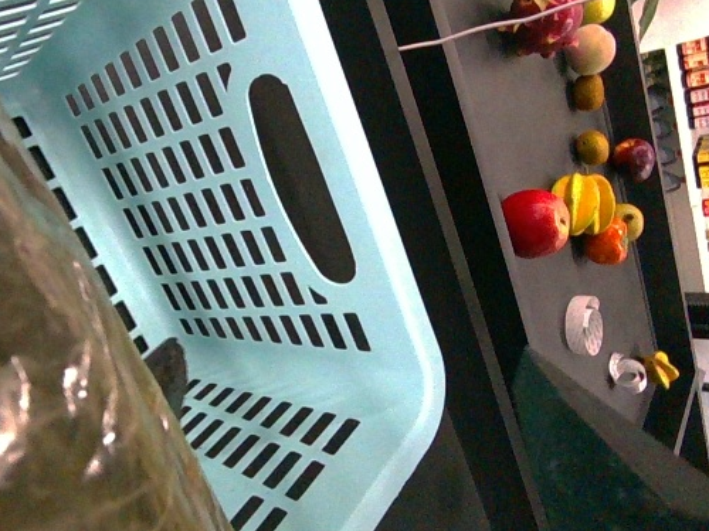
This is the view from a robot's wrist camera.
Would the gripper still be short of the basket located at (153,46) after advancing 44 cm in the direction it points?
No.
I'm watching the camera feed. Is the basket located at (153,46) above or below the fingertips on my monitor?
Above.
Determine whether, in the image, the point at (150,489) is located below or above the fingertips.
Below.
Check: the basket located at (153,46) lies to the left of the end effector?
Yes.
